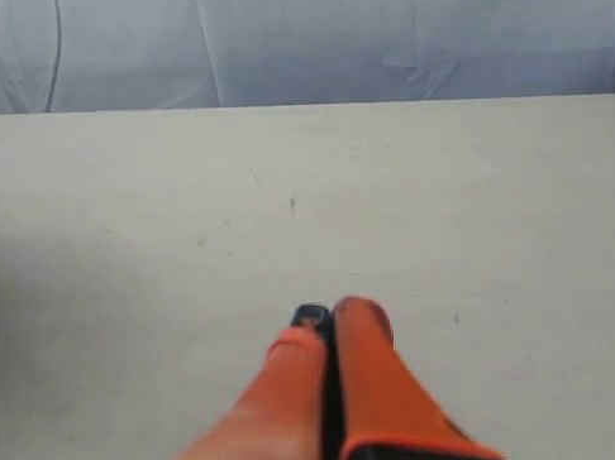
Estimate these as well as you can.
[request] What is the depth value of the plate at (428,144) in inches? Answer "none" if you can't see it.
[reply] none
[request] Do you think the point at (232,5) or the point at (204,379) is closer to the camera?
[reply] The point at (204,379)
[request] Estimate the distance from the camera to the creased whitish cloth at (339,6). (in inches)
Answer "none" if you can't see it.
[reply] About 27.7 inches
[request] Is the distance from the camera to the point at (242,377) greater than the distance to the point at (342,201)?
[reply] No
